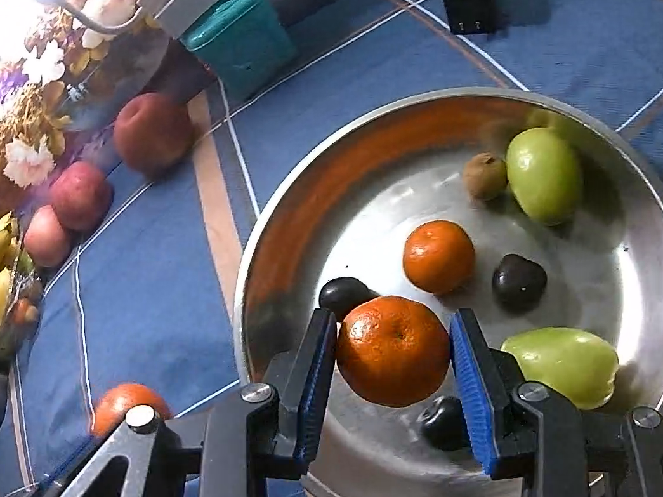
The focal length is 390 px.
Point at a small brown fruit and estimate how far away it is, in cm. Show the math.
Position in the image: (484, 174)
Endpoints: (474, 197), (495, 156)
Span in pixels = √((495 − 474)² + (197 − 156)²) = 46 px
Physical span ≈ 2.5 cm
Distance from the camera = focal length × physical span / span in pixels = 390 × 2.5 / 46 = 21.2 cm
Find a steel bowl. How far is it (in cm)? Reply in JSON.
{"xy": [343, 214], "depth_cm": 24.1}
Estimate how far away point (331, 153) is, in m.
0.23
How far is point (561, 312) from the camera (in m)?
0.18
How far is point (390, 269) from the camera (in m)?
0.22
